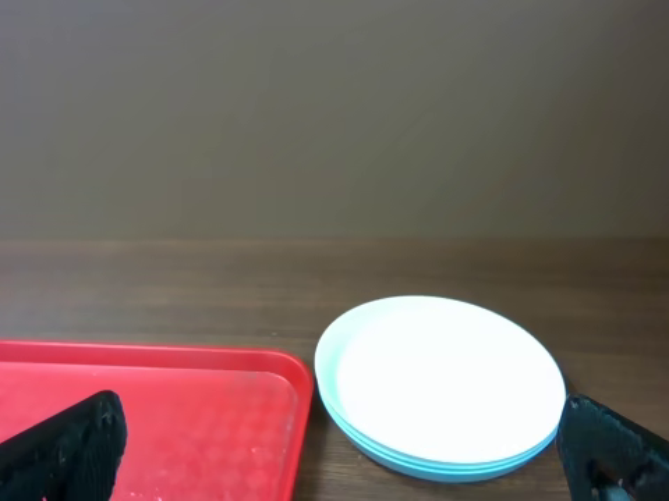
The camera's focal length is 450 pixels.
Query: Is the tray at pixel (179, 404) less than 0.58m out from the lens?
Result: yes
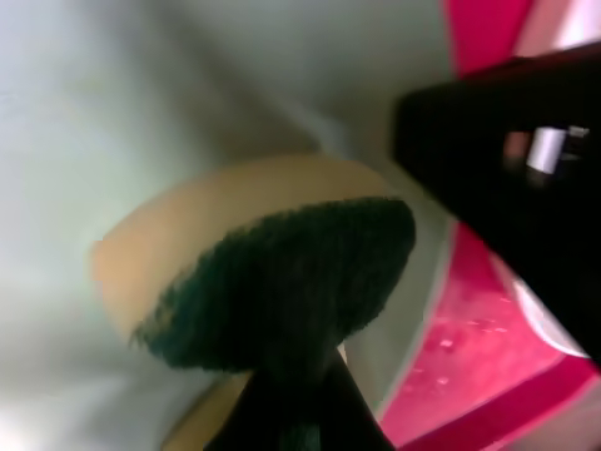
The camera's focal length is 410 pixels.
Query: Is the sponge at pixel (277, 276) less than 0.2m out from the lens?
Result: yes
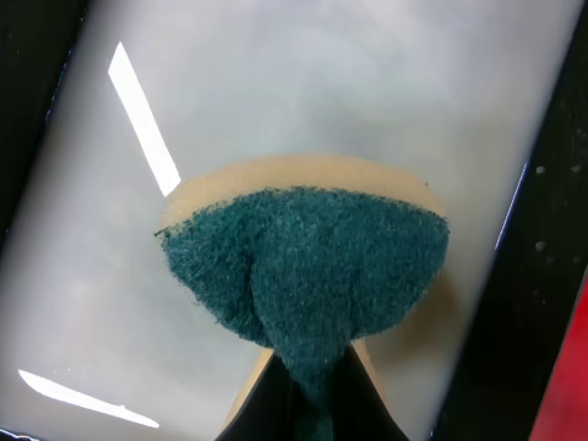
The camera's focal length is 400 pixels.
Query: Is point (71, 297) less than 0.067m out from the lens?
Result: no
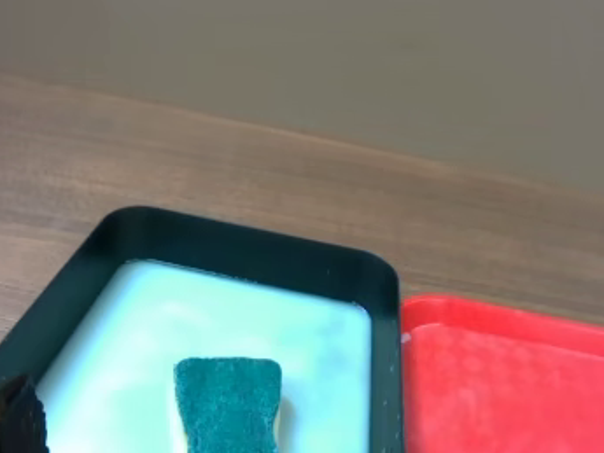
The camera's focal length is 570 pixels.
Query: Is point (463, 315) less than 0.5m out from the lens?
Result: yes
